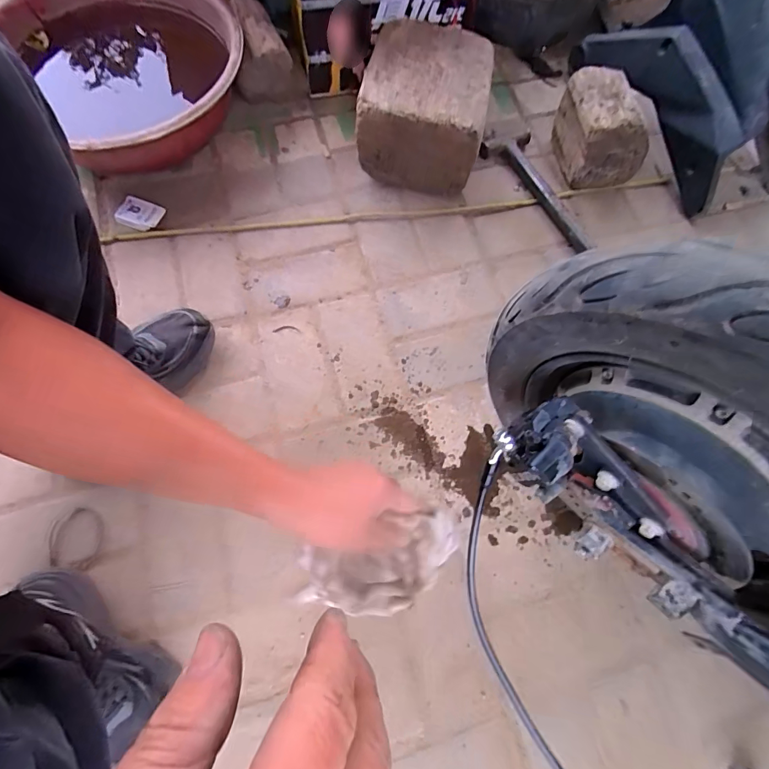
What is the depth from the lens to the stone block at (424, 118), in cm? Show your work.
Opposite edges: (439, 25), (405, 189)
Actual size across the line of sight ≈ 27.8 cm
Size in the image = √((439 - 405)² + (189 - 25)²) = 167 px
Focal length ≈ 400 px
Depth = focal length × actual size / size in the image = 400 × 27.8 / 167 = 66.6 cm
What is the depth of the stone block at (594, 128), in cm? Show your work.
Opposite edges: (598, 66), (598, 187)
Actual size across the line of sight ≈ 20.5 cm
Size in the image = 187 - 66 = 121 px
Depth = focal length × actual size / size in the image = 400 × 20.5 / 121 = 67.8 cm
